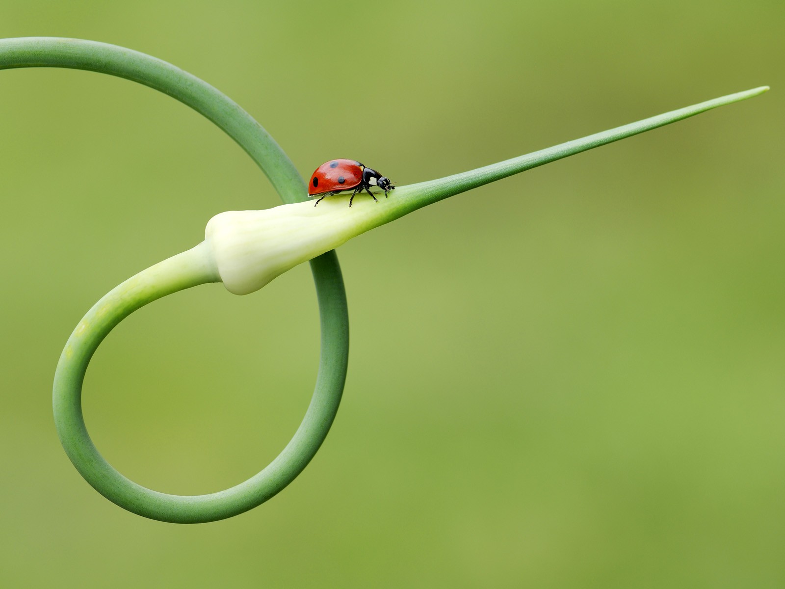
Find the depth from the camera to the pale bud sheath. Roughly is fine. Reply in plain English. About 10 centimetres.
